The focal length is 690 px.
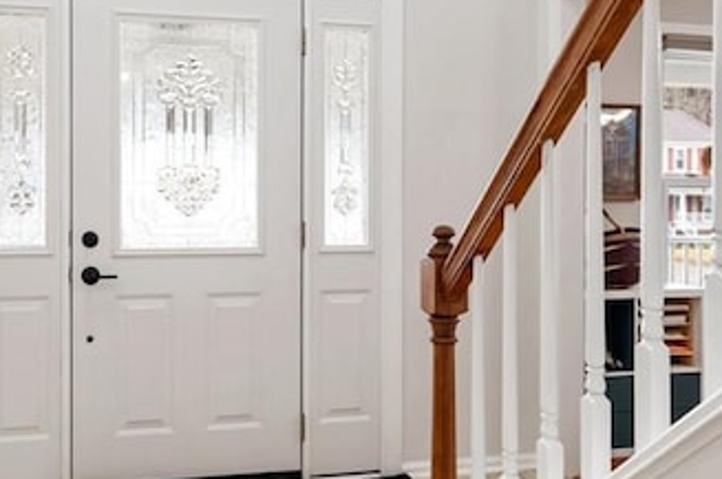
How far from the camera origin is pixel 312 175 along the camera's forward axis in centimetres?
285

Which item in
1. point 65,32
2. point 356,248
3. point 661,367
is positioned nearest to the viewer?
point 661,367

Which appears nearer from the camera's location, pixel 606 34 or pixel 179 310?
pixel 606 34

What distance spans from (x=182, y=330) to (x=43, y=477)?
0.76 meters

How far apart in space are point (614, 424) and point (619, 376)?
23 centimetres

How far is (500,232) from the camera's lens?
1.42 m

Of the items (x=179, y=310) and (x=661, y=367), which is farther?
(x=179, y=310)

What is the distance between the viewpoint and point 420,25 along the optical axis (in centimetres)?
297

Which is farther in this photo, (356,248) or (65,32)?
(356,248)

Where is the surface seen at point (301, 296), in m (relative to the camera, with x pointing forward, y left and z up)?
(2.87, 0.26, -0.23)

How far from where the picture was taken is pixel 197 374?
2737 millimetres

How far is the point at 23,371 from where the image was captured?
98.5 inches

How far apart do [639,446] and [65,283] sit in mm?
2122

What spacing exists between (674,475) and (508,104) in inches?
91.9

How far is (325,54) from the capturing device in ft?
9.39

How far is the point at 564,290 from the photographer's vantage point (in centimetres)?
301

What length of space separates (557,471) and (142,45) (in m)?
2.14

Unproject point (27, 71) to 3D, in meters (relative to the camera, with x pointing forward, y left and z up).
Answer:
(2.48, 1.28, 0.64)

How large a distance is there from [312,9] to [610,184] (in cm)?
173

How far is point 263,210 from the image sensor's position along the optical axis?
9.17ft

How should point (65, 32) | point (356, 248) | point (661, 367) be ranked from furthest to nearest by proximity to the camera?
point (356, 248) → point (65, 32) → point (661, 367)

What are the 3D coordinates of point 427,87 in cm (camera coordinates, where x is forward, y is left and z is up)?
(300, -27, 65)

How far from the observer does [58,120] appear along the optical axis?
2.50 m
